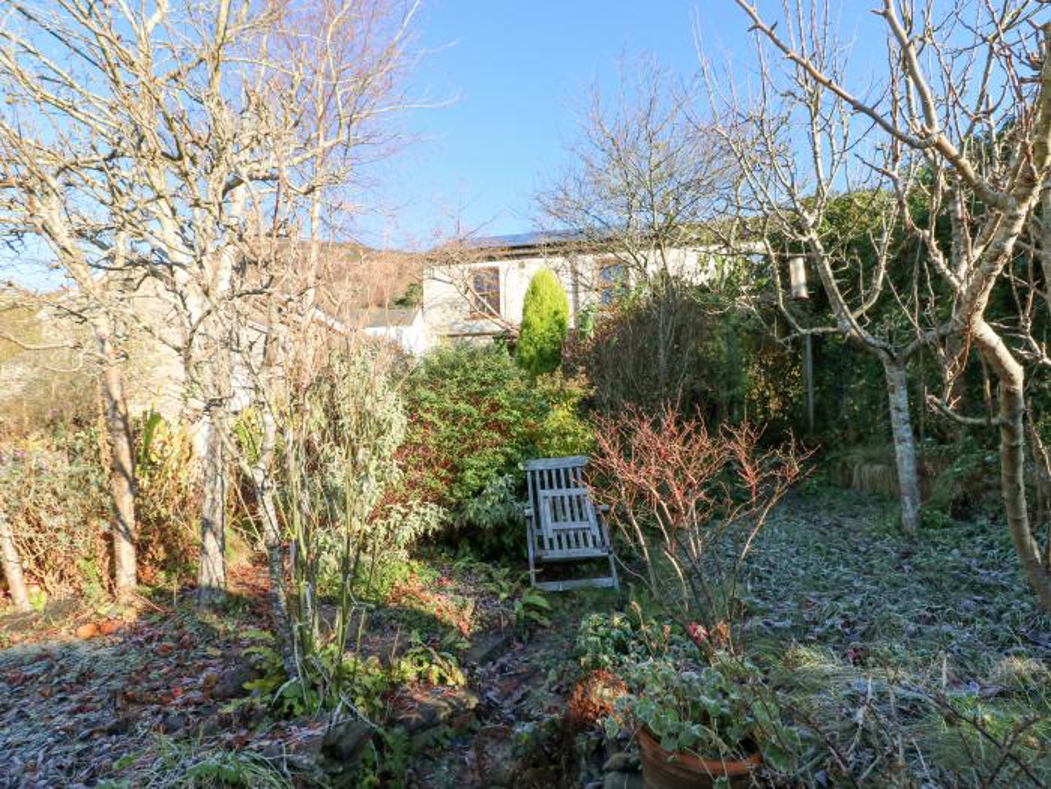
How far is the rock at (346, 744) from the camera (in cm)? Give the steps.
Edges: (323, 738), (371, 738)
Physical size ≈ 20.0 cm
Size in the image = 371 - 323 = 48 px
Focal length ≈ 630 px
Distance = focal length · physical size / size in the image = 630 · 20.0 / 48 = 262.5 cm
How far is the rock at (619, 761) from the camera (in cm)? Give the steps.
Edges: (604, 763), (640, 762)
Physical size ≈ 15.0 cm
Size in the image = √((640 - 604)² + (763 - 762)²) = 36 px
Distance = focal length · physical size / size in the image = 630 · 15.0 / 36 = 262.5 cm
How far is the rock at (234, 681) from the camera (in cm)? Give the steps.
Edges: (210, 691), (258, 674)
Physical size ≈ 25.9 cm
Size in the image = √((258 - 210)² + (691 - 674)²) = 51 px
Distance = focal length · physical size / size in the image = 630 · 25.9 / 51 = 319.9 cm
